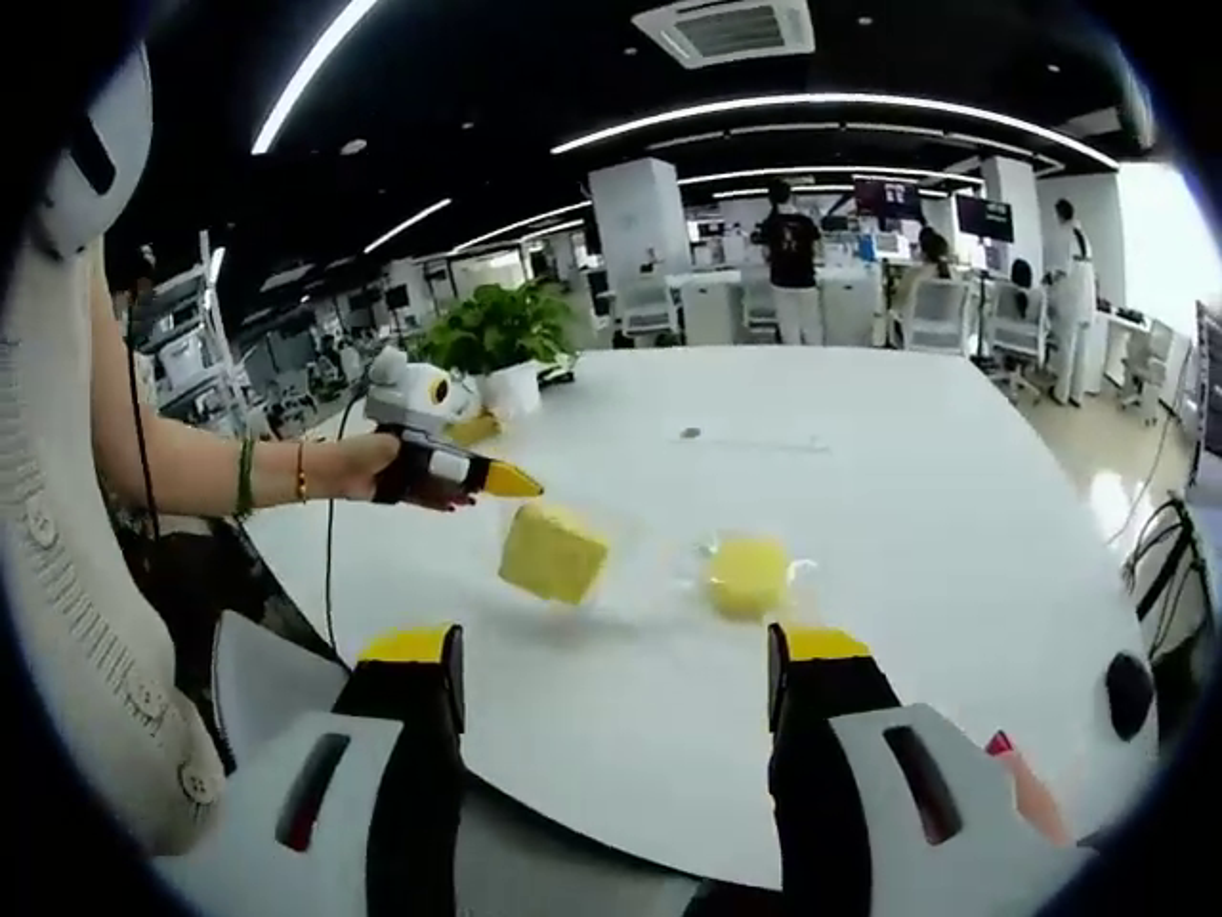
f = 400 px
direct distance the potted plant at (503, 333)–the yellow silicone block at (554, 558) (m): 0.618
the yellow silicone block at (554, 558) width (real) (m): 0.086
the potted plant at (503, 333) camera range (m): 0.820
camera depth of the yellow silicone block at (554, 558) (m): 0.346
